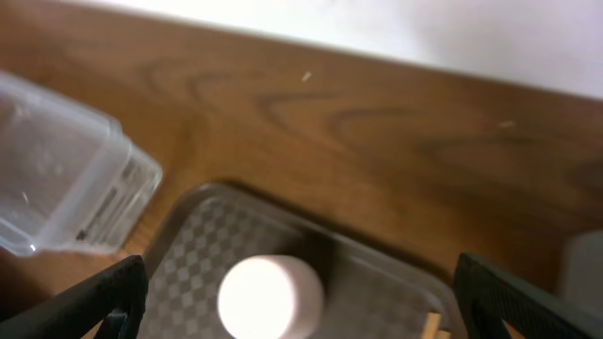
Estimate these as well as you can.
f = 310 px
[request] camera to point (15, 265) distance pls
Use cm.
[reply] 34.7 cm
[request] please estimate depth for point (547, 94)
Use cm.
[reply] 31.8 cm
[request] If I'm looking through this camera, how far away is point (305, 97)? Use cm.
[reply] 37.0 cm
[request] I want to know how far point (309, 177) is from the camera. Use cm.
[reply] 32.8 cm
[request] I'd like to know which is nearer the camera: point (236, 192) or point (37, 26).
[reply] Point (236, 192)
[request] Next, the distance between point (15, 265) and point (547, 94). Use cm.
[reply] 61.6 cm
